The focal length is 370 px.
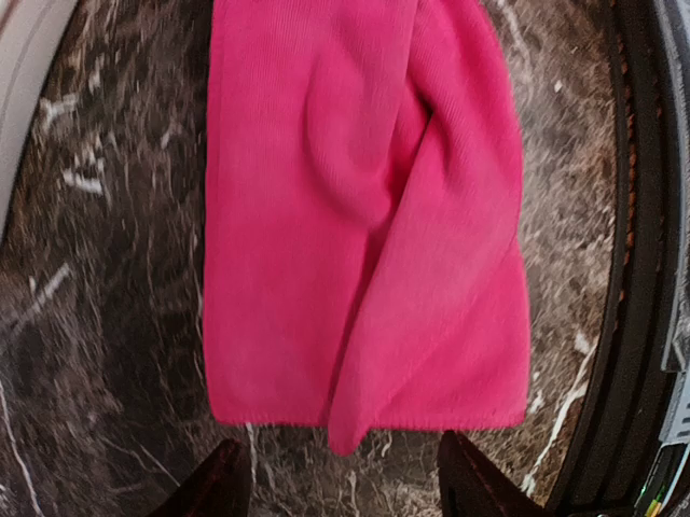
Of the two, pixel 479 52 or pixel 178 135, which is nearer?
pixel 479 52

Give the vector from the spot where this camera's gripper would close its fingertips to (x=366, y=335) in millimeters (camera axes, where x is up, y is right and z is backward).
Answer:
(21, 11, -67)

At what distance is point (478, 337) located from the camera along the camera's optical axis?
0.163 meters

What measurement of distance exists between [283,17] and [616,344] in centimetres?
25.3

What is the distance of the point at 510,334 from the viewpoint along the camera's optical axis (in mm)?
162

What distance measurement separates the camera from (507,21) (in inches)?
6.70

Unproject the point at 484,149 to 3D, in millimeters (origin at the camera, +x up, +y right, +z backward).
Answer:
(49, 66, -151)

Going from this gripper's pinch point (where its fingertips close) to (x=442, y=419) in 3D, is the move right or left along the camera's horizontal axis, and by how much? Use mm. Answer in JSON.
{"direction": "right", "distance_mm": 48}

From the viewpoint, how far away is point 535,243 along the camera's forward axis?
0.171 meters

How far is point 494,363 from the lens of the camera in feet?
0.528

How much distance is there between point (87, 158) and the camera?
0.189 metres

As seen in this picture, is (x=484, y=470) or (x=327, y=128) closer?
(x=484, y=470)

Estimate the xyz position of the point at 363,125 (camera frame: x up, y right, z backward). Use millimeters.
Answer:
(60, 12, -157)

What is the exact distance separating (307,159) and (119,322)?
0.465ft

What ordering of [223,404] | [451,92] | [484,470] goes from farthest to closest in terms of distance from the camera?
1. [223,404]
2. [451,92]
3. [484,470]

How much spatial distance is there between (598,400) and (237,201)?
8.97 inches

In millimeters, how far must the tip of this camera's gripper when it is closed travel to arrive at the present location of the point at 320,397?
82

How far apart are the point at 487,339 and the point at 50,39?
337 mm

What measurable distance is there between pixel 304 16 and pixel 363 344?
0.159 m

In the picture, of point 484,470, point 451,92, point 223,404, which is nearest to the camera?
point 484,470

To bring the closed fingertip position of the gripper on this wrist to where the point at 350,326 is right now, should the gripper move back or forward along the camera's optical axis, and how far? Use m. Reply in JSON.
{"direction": "forward", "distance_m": 0.075}

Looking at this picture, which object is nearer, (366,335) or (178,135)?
(366,335)

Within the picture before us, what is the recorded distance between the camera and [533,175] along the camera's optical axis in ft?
0.560

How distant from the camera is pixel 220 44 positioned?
0.159m

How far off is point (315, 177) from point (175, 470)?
7.47 inches

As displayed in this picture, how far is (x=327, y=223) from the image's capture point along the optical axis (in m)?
0.169

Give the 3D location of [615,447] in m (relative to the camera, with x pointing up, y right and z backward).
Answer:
(-0.119, 0.176, -0.166)
